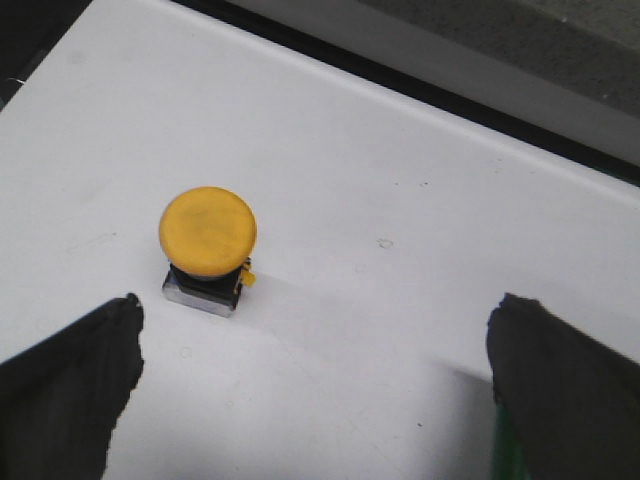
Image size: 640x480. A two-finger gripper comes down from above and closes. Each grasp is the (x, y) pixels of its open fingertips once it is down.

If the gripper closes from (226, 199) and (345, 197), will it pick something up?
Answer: No

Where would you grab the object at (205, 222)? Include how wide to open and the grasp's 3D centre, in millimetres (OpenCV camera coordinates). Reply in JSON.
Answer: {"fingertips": [[138, 255], [275, 254]], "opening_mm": 59, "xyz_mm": [-50, 17, 221]}

